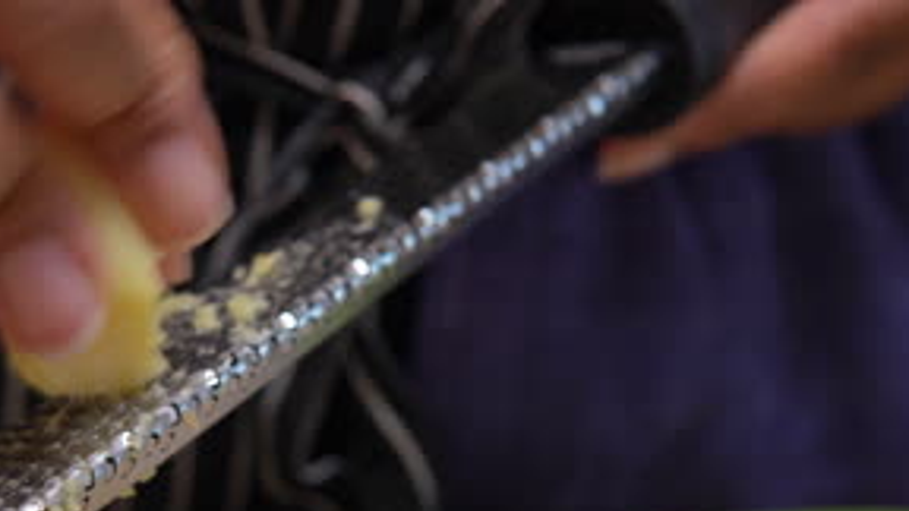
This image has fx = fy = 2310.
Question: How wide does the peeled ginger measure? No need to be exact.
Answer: 2 centimetres.

